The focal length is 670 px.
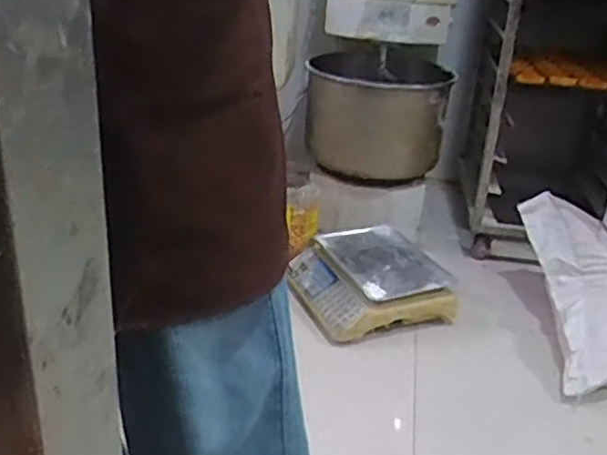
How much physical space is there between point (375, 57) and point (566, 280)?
0.801 meters

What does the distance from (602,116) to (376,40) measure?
82.1cm

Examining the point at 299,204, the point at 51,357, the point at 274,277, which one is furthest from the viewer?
the point at 299,204

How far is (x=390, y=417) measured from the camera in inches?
56.74

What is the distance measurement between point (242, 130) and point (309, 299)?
41.21 inches

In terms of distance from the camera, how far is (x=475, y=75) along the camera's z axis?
6.787 ft

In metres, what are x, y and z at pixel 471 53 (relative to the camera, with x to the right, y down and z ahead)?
(0.520, -0.540, 2.087)

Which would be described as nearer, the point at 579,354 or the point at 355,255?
the point at 579,354

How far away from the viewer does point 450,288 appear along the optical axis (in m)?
1.677

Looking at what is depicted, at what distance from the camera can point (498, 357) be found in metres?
1.521

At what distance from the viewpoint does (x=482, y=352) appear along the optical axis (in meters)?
1.533

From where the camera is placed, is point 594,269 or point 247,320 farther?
point 594,269

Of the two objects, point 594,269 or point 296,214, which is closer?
point 594,269

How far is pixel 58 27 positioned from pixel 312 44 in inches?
97.48

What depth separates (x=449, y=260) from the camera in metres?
2.080

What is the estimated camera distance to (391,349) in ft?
5.120

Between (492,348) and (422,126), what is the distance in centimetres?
64.1

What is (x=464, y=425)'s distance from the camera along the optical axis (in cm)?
142.2

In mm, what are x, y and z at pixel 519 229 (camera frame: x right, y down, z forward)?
(584, 6, 1824)

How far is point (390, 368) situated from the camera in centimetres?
153.0

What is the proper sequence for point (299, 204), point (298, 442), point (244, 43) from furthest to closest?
point (299, 204), point (298, 442), point (244, 43)

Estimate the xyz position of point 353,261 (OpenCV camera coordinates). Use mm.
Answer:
(132, 91, 1788)

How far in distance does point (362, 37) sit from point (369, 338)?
83.0 centimetres
